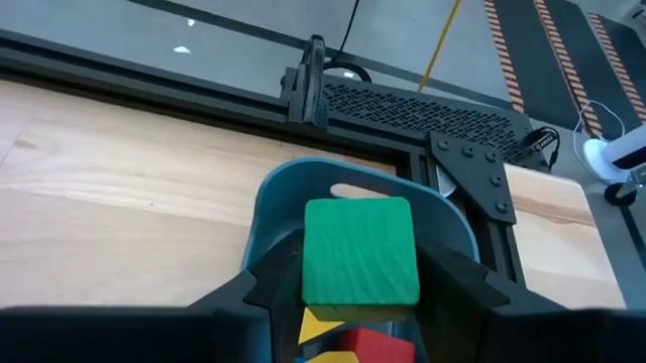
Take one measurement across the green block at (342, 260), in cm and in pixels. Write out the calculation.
True span ≈ 2.9 cm
Edge pixels: (303, 260), (416, 260)
Apparent span = 416 − 303 = 113 px
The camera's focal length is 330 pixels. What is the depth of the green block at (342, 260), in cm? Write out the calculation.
Distance from the camera = focal length × true span / apparent span = 330 × 2.9 / 113 = 8.5 cm
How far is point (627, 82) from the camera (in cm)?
236.9
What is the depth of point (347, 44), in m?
1.64
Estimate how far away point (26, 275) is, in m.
0.15
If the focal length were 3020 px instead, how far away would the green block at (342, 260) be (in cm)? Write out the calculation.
Distance from the camera = focal length × true span / apparent span = 3020 × 2.9 / 113 = 77.5 cm
